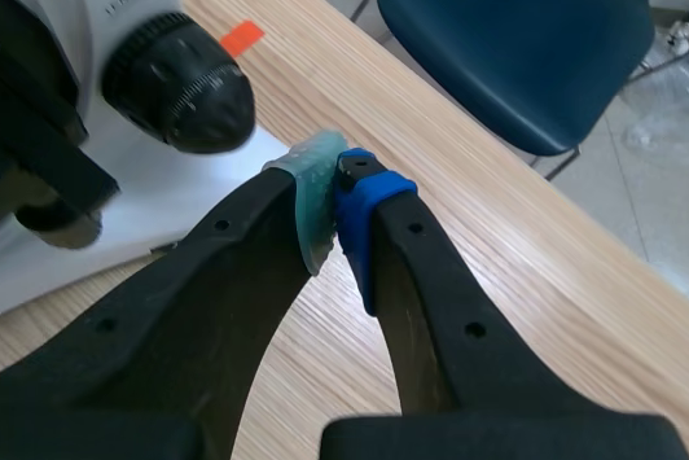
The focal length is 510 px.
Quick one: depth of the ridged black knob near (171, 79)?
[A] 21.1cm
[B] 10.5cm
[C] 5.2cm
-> [A] 21.1cm
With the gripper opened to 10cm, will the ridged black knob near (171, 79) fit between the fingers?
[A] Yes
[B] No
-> [A] Yes
